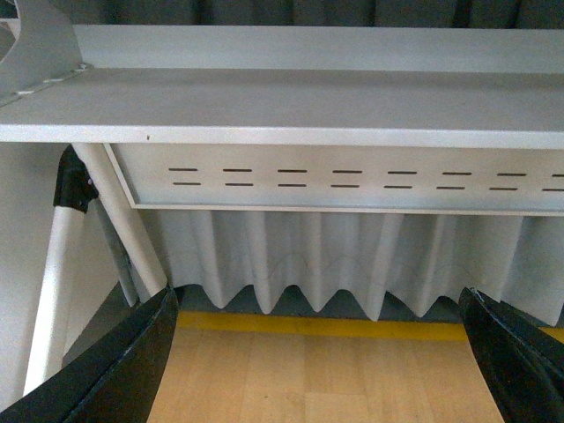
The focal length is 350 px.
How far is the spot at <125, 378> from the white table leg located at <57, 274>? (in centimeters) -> Around 47.4 centimeters.
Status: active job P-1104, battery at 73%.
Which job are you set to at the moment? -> P-1104
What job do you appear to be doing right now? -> No particular task is clear from this one view, as nothing is visibly being held or moved.
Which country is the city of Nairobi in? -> Kenya
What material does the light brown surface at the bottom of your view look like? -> It looks like wood or a wood-effect material.
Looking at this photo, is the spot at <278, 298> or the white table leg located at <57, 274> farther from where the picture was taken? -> The spot at <278, 298>.
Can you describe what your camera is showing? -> I see a white shelf-like structure with a slotted panel and pale, pleated material below it, above a light brown floor, with dark gripper fingers at the bottom corners.
